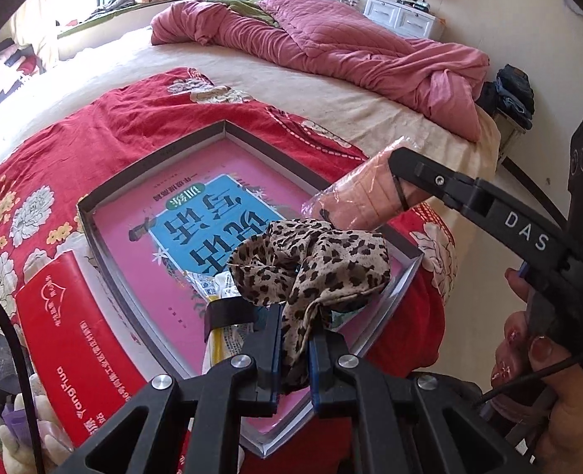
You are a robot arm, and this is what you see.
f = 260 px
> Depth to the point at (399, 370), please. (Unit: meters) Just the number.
0.194
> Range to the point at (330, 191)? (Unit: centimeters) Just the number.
18.2
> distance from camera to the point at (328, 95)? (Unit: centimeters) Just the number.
48.3
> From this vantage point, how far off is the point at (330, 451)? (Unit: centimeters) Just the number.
15.0
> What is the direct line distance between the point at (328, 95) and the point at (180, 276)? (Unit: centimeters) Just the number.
46.7
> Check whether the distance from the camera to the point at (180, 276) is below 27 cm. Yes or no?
Yes
